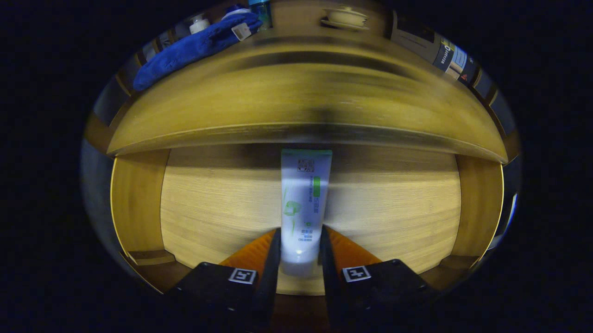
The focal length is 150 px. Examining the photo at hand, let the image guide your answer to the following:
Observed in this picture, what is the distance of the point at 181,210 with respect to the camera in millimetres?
162

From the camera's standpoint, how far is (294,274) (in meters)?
0.125

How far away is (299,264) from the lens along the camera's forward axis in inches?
4.88

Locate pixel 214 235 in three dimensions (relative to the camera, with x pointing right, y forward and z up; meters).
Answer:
(-0.113, 0.159, -0.094)

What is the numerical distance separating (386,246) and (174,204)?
30.3 centimetres

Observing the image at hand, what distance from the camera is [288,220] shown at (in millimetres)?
123

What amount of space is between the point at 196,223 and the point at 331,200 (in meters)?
0.180

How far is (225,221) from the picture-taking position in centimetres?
15.9

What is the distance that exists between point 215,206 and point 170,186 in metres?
0.094

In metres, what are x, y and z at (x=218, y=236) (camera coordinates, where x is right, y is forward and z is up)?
(-0.106, 0.159, -0.095)

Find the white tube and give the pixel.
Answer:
(303,203)

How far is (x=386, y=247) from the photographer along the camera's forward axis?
14.9 centimetres

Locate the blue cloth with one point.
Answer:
[194,46]

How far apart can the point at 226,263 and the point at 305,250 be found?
7.3 centimetres

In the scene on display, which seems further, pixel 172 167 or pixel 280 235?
pixel 172 167

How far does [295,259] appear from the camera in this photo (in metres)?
0.124

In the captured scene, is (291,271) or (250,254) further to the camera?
(291,271)

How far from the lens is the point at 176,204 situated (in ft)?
0.535

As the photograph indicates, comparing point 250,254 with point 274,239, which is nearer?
point 250,254

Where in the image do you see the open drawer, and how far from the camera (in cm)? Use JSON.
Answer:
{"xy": [208, 208], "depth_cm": 16.0}
